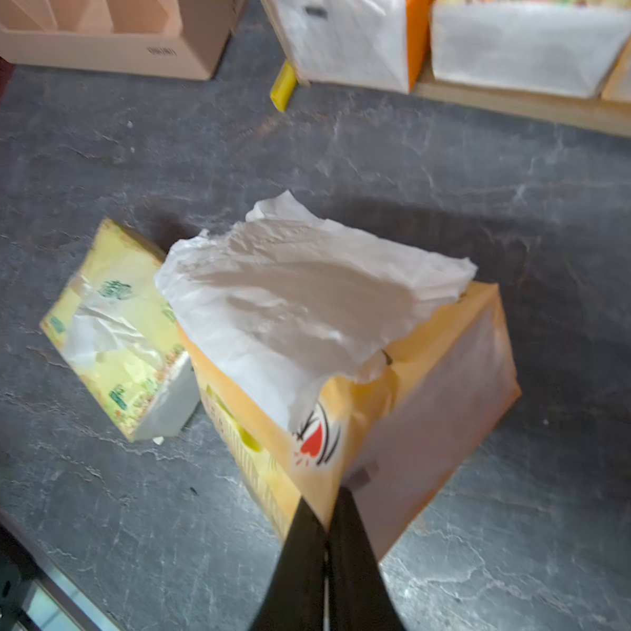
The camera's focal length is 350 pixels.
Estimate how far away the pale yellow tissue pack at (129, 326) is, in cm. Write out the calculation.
True size ~ 12.2 cm
Edge pixels: (82, 265), (193, 409)
Size in pixels = sqrt((193 - 82)**2 + (409 - 265)**2) = 182 px
Distance = focal length * true size / size in pixels = 350 * 12.2 / 182 = 23.5 cm
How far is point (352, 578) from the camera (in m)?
0.064
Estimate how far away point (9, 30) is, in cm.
37.5
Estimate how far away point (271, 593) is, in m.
0.062
